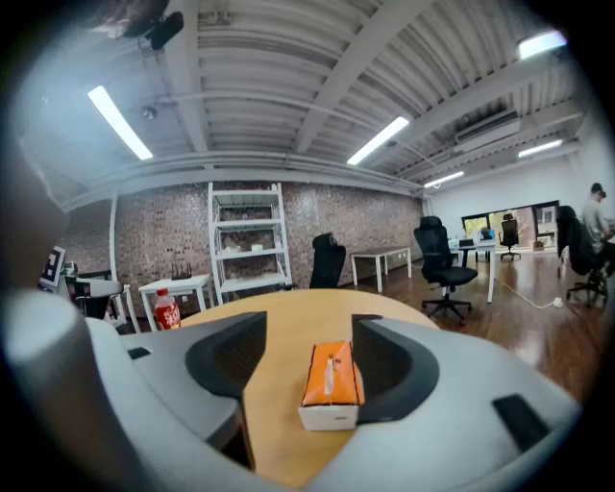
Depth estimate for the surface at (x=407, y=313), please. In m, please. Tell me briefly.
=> 0.45 m, roughly.
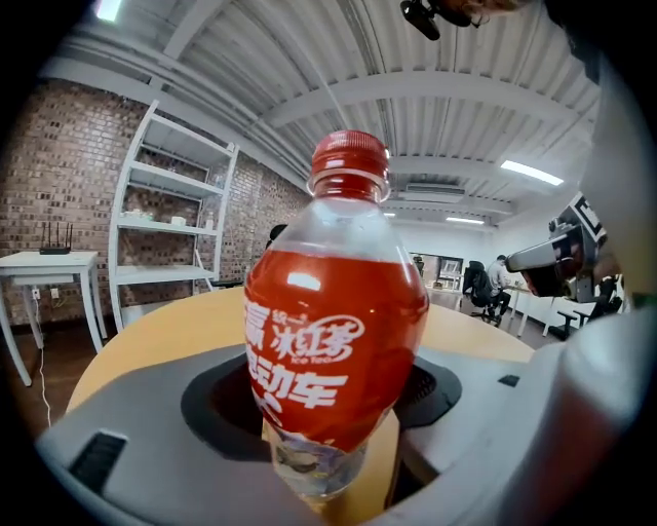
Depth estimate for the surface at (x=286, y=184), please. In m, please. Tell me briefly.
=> 2.99 m, roughly.
